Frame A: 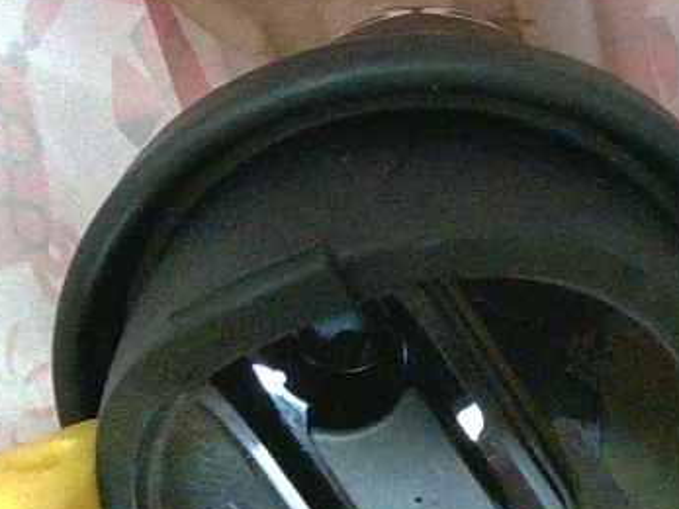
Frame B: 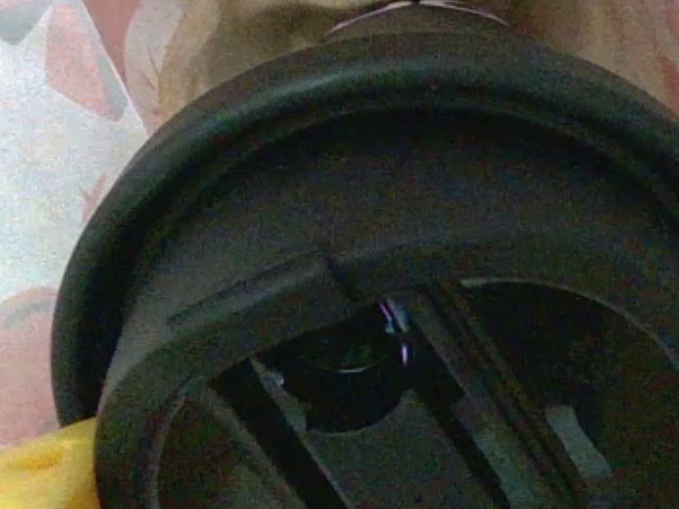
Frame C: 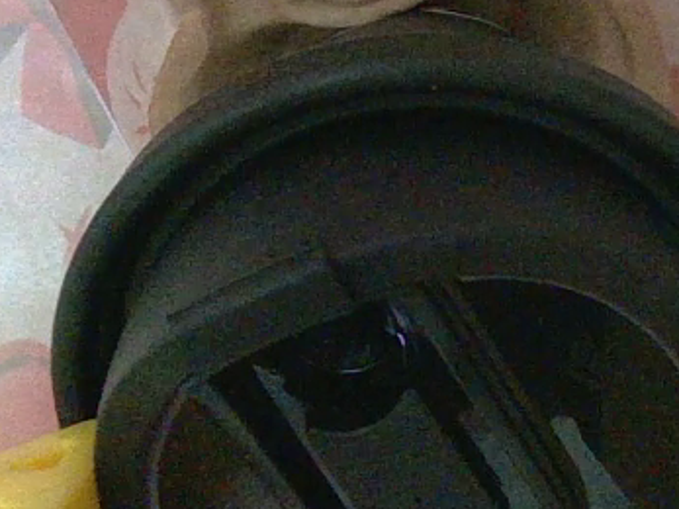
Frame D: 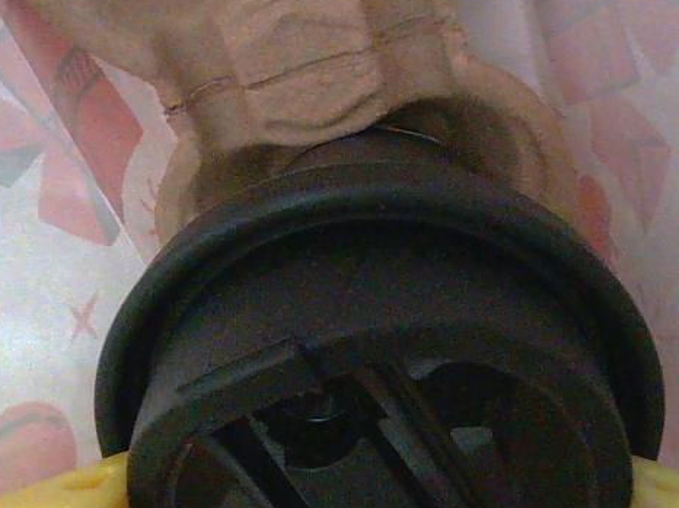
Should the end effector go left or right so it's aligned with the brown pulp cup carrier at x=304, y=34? left
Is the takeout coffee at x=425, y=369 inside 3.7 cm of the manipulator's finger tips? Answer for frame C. yes
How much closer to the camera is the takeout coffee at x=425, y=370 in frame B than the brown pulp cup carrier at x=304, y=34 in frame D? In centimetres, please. 4 cm
